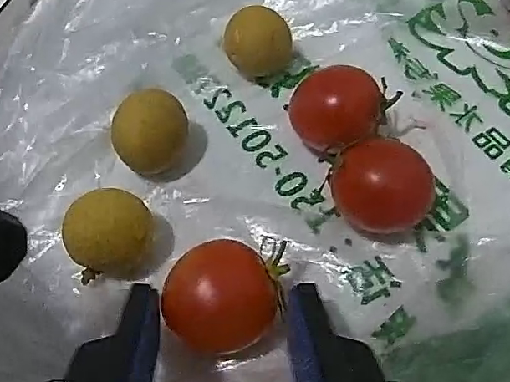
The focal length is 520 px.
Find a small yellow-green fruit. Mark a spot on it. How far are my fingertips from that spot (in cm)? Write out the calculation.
Where the fingertips would meet: at (226, 303), depth ≈ 12.9 cm
Small yellow-green fruit: at (259, 43), depth ≈ 17.6 cm
Ahead = object depth − fingertip depth = 17.6 − 12.9 = 4.7 cm
Right of the fingertips ≈ 1.2 cm
Down from the fingertips ≈ -7.8 cm
Distance = √(ahead² + right² + down²) = √(4.7² + 1.2² + (-7.8)²) = 9.2 cm
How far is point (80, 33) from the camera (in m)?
0.178
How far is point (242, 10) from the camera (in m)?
0.184
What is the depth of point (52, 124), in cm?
17.5
